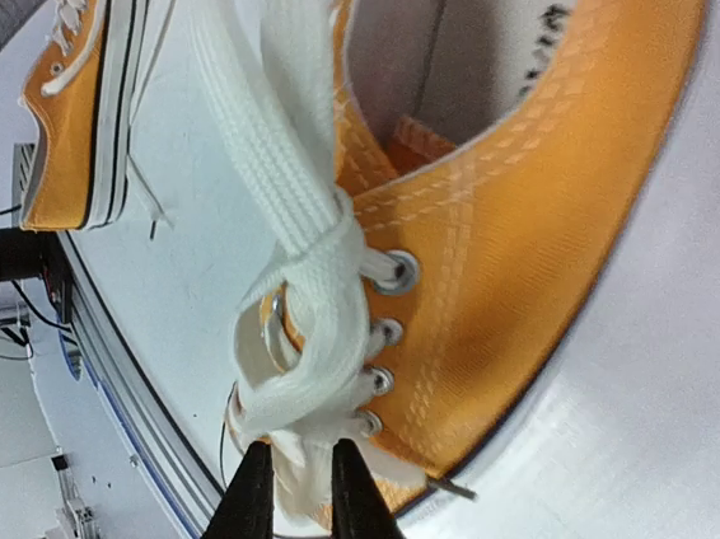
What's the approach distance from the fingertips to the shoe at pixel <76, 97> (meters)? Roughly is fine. Around 0.21 m to go.
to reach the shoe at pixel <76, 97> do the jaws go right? nope
